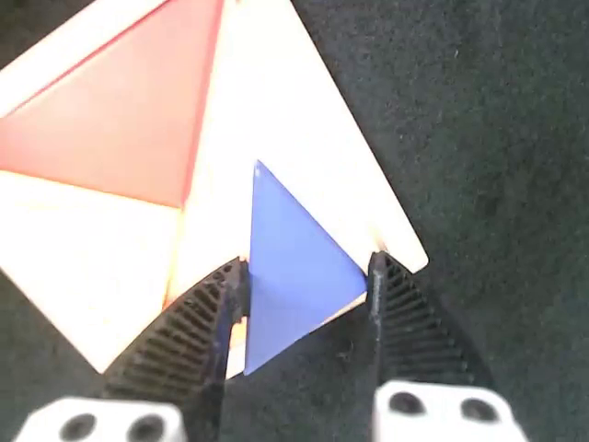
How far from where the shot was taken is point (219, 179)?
13.9cm

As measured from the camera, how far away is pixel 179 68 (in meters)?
0.127

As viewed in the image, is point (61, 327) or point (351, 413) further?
point (351, 413)

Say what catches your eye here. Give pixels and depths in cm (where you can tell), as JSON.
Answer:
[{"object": "dark blue triangle", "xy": [294, 267]}, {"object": "bare tray floor", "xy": [294, 110], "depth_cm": 13.5}]

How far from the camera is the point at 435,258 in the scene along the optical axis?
0.159 metres

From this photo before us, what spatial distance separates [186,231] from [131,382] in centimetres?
6.5

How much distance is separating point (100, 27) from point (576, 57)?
0.153 m

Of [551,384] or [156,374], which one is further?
[551,384]

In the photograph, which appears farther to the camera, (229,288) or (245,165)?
(245,165)

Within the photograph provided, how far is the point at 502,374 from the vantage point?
0.179m

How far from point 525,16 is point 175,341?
0.473 ft

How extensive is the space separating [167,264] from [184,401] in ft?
0.238

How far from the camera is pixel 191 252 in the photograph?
14.5cm

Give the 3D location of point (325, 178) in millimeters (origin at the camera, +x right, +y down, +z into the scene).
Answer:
(12, -12, 142)

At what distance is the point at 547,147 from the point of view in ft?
0.493

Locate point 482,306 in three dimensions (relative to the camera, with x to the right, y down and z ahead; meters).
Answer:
(0.077, 0.037, 0.168)

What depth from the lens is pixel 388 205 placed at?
0.147 metres

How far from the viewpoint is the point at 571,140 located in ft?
0.494
